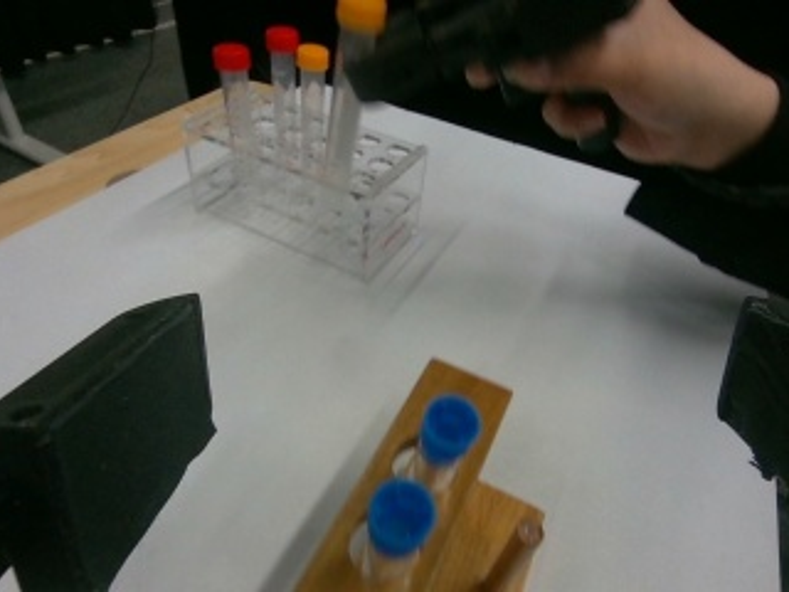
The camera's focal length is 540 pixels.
the blue cap at (400, 516) distance from viewpoint (cm):
12.9
the blue cap at (400, 516) aperture needed (cm):
1.6
